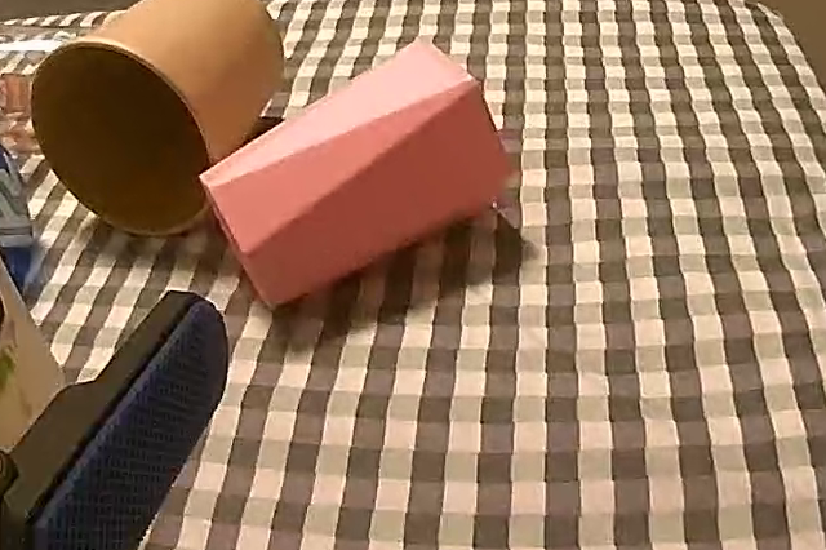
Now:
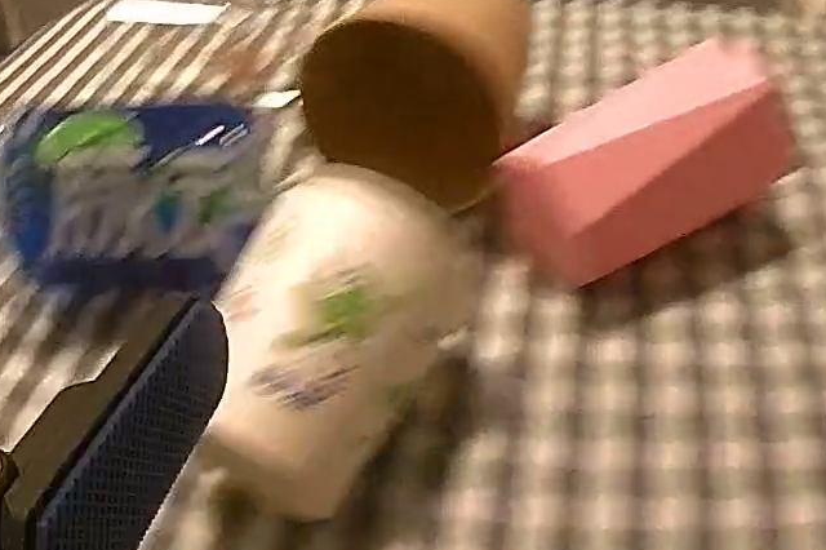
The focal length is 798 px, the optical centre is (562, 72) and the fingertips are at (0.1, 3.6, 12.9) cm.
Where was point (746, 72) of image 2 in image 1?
[447, 75]
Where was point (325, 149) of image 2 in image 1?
[60, 174]
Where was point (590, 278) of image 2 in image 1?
[284, 298]
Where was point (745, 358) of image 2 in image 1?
[420, 386]
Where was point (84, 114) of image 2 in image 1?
out of view
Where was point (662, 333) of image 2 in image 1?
[345, 357]
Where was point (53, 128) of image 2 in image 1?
out of view
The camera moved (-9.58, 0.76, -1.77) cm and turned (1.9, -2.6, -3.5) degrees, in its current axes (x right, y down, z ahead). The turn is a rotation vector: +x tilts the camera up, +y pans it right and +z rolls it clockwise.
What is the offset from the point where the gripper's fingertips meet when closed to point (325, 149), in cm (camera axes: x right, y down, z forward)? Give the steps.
In image 1: (60, 174)
Lens distortion: too large to triangulate
Depth by eye ≈ 29.9 cm
Right of the camera ≈ -9.2 cm
Down from the camera ≈ 3.0 cm
From the fingertips = (right, down, depth) - fingertips = (-9.2, 3.0, 29.9) - (0.1, 3.6, 12.9) = (-9.3, -0.6, 17.0) cm
Between the fingers? no
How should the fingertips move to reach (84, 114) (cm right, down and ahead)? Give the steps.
In image 1: out of view, so can't triangulate
Depth by eye ≈ 24.3 cm
Right of the camera ≈ -16.7 cm
Down from the camera ≈ 1.5 cm
From the fingertips = (right, down, depth) - fingertips = (-16.7, 1.5, 24.3) - (0.1, 3.6, 12.9) = (-16.8, -2.1, 11.4) cm
Between the fingers? no
